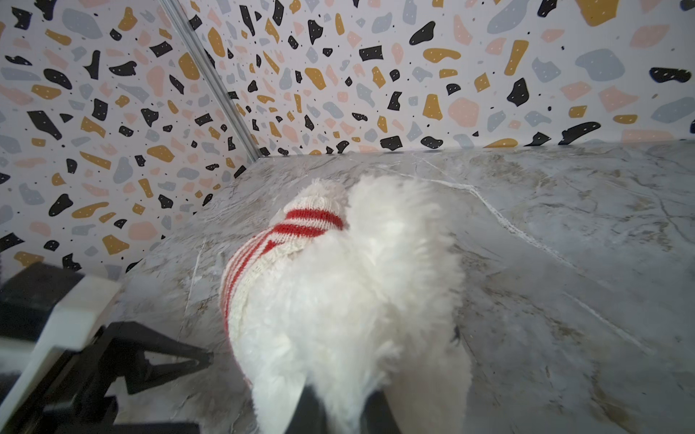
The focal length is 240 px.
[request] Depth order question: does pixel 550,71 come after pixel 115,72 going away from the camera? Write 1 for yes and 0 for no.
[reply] 0
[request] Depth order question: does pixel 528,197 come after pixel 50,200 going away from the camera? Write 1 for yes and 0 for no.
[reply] 0
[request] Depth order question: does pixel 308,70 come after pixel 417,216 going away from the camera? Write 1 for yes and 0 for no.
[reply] 1
